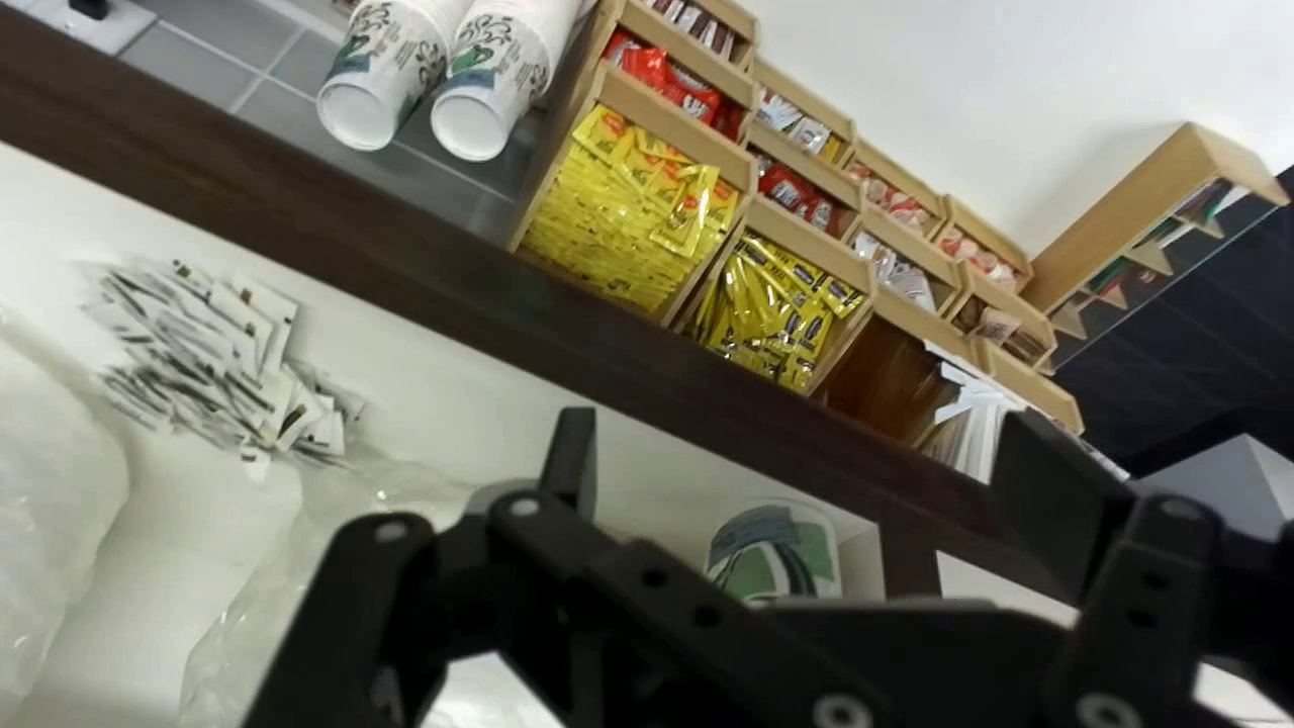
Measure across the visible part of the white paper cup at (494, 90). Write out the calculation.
Physical size ≈ 6.6 cm
Endpoints: (449, 74), (529, 103)
Size in the image = √((529 − 449)² + (103 − 74)²) = 85 px
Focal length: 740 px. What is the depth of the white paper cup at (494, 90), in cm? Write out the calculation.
Depth = focal length × physical size ÷ size in the image = 740 × 6.6 ÷ 85 = 57.5 cm
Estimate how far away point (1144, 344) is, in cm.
248.9
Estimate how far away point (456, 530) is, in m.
0.12
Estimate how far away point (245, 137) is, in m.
0.27
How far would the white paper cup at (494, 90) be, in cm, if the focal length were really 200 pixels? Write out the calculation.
Depth = focal length × physical size ÷ size in the image = 200 × 6.6 ÷ 85 = 15.5 cm
